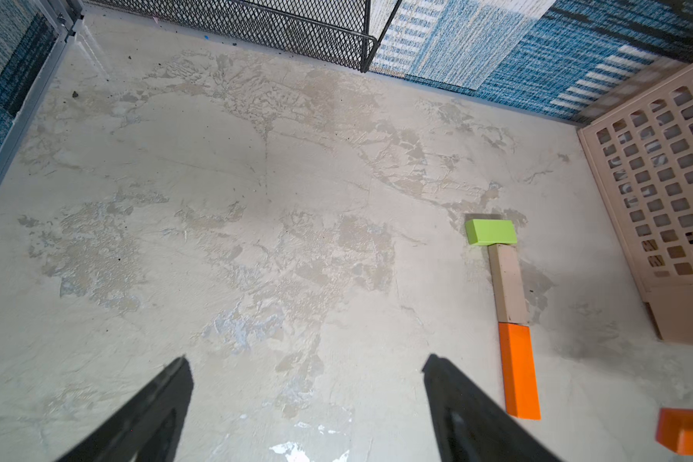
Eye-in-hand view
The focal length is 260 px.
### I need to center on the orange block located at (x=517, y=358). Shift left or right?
Right, as far as I can tell.

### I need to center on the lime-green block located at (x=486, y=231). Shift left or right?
Right, as far as I can tell.

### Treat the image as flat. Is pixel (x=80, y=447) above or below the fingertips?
In the image, pixel (x=80, y=447) is below the fingertips.

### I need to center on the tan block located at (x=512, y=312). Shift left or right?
Right, as far as I can tell.

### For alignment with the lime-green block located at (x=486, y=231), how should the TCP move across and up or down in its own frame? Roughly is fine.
Go 21 cm right and 7 cm down.

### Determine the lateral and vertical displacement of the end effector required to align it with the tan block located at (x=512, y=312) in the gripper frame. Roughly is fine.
Aligning the claw with the tan block located at (x=512, y=312) in the gripper's own frame takes 23 cm right and 14 cm down.

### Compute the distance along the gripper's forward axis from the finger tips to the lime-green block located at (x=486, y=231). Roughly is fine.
About 23 cm along the axis.

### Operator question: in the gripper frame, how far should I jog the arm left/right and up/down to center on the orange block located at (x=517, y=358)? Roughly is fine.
It's 22 cm right and 17 cm down in the gripper's frame.

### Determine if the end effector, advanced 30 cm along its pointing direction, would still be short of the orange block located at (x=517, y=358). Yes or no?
No

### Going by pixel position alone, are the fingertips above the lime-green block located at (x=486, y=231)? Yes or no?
No.

